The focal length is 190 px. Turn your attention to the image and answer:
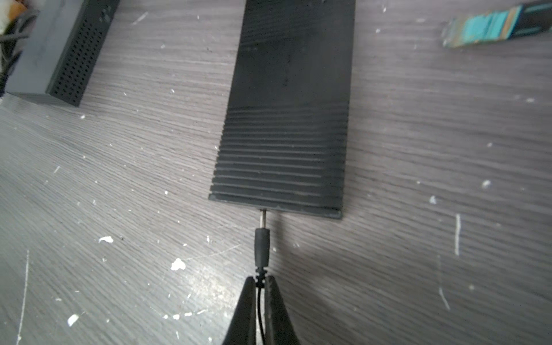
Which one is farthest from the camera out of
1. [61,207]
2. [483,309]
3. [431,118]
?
[61,207]

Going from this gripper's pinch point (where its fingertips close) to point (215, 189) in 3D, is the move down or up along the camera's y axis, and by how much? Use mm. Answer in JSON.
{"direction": "up", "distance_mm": 43}

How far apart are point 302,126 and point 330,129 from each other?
1.3 centimetres

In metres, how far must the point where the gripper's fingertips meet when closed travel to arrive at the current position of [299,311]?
0.03

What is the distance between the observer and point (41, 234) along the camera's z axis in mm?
187

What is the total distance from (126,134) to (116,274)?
11.1 centimetres

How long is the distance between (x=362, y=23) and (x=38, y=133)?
1.164 ft

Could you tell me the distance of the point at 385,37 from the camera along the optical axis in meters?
0.12

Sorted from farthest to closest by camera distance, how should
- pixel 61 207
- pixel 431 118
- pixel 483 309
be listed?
pixel 61 207, pixel 431 118, pixel 483 309

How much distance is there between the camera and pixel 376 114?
0.11 m

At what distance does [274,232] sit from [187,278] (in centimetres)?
6.6

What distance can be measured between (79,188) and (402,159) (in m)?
0.26

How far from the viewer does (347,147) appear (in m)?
0.11

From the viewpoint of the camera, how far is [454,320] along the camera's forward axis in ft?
0.27

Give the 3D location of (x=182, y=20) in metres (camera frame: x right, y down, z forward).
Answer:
(-0.078, -0.138, 0.185)

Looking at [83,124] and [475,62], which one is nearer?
[475,62]

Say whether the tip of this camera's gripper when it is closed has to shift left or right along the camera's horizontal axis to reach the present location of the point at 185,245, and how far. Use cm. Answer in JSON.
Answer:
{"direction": "left", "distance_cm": 5.3}

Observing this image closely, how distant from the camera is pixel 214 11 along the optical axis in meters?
0.17

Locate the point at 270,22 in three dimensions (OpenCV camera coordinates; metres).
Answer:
(0.003, -0.085, 0.116)

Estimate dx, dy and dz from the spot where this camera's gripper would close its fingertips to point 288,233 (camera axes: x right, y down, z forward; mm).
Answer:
(14, -19, 16)

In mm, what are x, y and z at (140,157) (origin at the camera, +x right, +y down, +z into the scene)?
(-105, -14, 164)

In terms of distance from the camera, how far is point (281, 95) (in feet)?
0.34

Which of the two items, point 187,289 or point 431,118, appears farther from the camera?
point 187,289

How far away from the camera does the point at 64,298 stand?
0.16 meters

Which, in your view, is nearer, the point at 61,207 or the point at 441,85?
the point at 441,85

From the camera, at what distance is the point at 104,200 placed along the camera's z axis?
0.551ft
